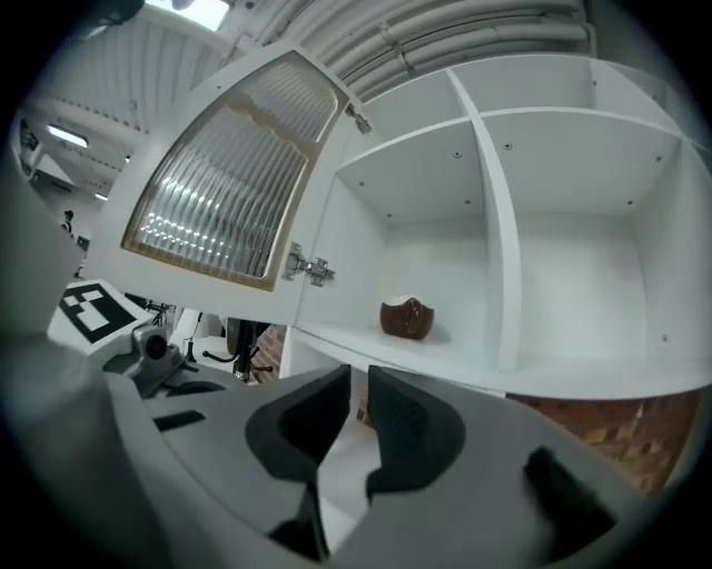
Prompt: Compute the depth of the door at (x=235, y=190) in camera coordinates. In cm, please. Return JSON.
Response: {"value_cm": 18.7}

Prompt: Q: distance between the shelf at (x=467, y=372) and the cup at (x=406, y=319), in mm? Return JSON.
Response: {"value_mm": 152}

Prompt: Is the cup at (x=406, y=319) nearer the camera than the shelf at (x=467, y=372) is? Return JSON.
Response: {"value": false}

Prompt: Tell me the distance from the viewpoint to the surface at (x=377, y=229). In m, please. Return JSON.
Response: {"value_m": 0.446}

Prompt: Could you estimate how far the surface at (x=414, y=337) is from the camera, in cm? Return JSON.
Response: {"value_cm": 25.9}

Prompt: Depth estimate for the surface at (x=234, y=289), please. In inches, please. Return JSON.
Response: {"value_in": 7.6}

